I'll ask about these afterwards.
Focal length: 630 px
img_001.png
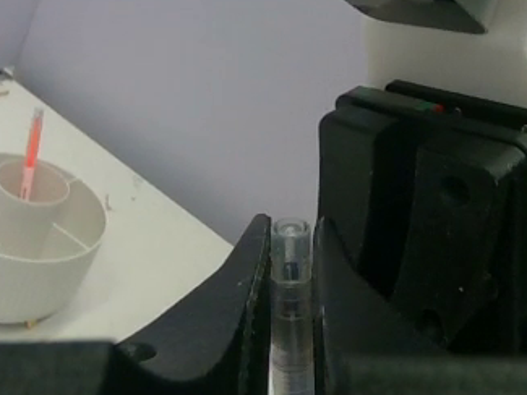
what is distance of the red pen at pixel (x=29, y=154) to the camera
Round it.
around 58 centimeters
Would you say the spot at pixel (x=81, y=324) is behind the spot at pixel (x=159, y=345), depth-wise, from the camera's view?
yes
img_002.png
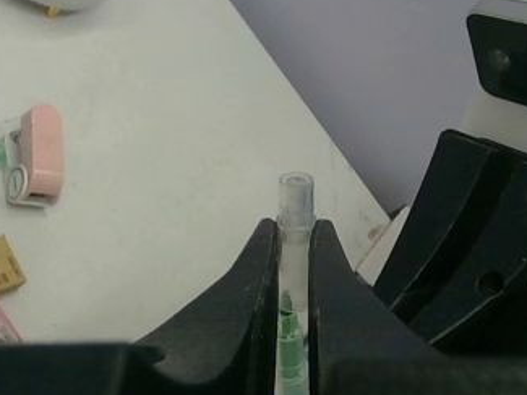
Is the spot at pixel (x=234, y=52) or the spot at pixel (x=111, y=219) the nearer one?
the spot at pixel (x=111, y=219)
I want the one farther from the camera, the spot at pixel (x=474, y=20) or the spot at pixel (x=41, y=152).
the spot at pixel (x=41, y=152)
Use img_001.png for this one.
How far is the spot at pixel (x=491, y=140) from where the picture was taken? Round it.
around 14 centimeters
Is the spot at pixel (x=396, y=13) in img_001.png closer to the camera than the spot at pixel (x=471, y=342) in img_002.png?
yes
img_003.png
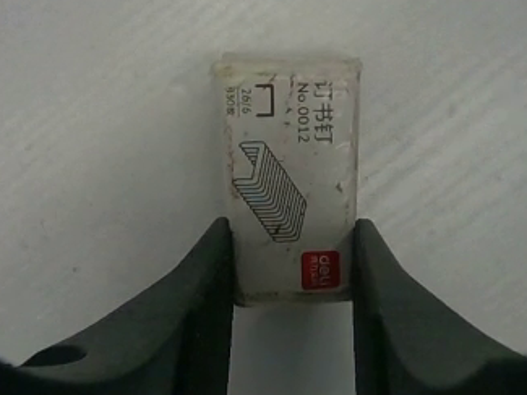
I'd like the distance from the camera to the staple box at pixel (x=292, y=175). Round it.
around 14 centimeters
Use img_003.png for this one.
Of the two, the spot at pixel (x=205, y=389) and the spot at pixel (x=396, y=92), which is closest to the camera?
the spot at pixel (x=205, y=389)
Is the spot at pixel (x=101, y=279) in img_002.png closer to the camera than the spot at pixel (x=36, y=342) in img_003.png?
no
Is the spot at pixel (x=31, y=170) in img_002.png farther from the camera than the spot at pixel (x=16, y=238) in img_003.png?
yes
